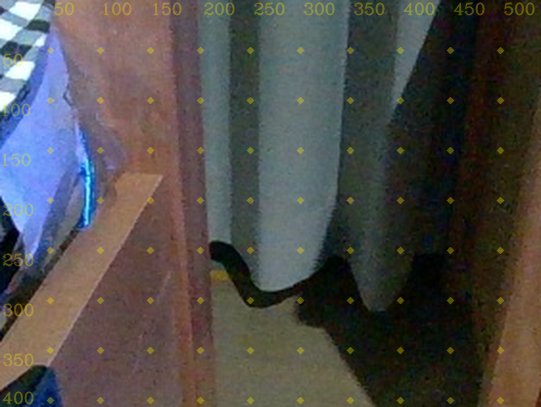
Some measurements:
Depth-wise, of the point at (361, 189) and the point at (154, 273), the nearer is the point at (154, 273).
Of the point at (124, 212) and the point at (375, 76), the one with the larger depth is the point at (375, 76).
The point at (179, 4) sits 38.3 cm from the camera.
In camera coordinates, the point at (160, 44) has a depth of 36.7 cm.
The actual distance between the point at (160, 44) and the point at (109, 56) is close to 2.5 cm.
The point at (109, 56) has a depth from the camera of 37.2 cm.
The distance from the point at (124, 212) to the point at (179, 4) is 10.6 cm.
